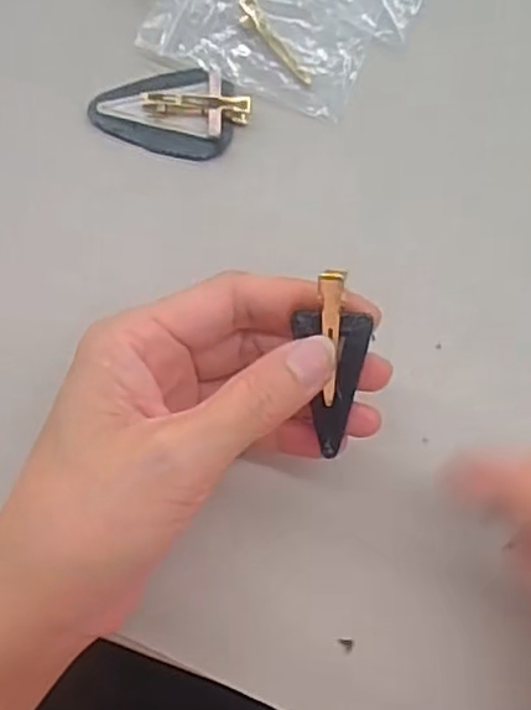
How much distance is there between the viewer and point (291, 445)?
270mm

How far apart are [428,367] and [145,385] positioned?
0.404 ft

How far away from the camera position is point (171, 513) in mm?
211

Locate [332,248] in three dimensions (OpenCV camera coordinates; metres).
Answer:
(0.027, -0.043, 0.314)

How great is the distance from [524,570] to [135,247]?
0.619 feet

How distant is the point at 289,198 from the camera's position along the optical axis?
0.320 metres

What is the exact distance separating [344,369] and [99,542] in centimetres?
9.5

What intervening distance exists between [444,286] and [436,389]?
4.3 centimetres

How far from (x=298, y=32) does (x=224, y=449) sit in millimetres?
201

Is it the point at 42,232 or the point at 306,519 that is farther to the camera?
the point at 42,232

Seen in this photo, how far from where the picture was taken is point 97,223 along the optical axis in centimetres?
31.5

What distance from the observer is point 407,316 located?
0.308 meters

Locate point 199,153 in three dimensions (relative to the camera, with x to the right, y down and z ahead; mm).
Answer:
(-27, -82, 323)

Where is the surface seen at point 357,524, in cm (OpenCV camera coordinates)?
(3.4, 6.3, 28.0)

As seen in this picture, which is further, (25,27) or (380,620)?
(25,27)

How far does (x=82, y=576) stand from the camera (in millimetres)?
205

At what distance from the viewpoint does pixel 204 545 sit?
0.921 feet

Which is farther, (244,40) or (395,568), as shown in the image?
(244,40)

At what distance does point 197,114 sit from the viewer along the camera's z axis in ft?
1.061

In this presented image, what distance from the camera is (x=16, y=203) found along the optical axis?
1.040ft

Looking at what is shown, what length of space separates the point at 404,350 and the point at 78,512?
150 millimetres
